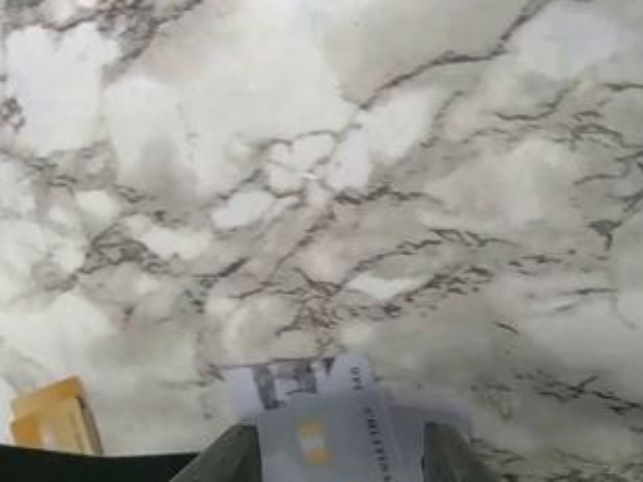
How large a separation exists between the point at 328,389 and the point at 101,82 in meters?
0.119

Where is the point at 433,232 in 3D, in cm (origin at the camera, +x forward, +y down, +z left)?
(17.7, -0.2, -2.4)

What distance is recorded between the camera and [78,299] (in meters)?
0.277

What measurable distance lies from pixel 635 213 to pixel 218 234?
0.116 metres

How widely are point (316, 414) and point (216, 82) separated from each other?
89 millimetres

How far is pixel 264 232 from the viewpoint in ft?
0.698

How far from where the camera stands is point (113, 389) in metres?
0.269

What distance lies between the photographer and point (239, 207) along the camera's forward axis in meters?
0.218

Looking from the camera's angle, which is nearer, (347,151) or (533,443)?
(533,443)

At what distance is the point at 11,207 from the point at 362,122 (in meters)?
0.164

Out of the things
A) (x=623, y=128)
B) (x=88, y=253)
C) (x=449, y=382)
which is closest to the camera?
(x=623, y=128)

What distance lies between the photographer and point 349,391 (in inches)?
7.74

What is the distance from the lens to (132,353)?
0.259 m

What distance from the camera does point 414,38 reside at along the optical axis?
0.578 ft

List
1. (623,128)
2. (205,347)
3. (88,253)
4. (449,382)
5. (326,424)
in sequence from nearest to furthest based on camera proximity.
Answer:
(623,128) < (449,382) < (326,424) < (205,347) < (88,253)

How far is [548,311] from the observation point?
0.160 meters

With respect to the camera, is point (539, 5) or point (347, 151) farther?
point (347, 151)

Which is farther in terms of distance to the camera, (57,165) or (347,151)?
(57,165)

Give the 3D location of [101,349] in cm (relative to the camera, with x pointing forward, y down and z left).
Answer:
(27.1, 3.6, 7.2)

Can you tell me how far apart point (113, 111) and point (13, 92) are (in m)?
0.058

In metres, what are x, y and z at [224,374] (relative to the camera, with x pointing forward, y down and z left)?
(0.229, 0.038, 0.027)

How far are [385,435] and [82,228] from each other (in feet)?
0.430

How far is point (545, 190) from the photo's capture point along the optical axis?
0.519 feet
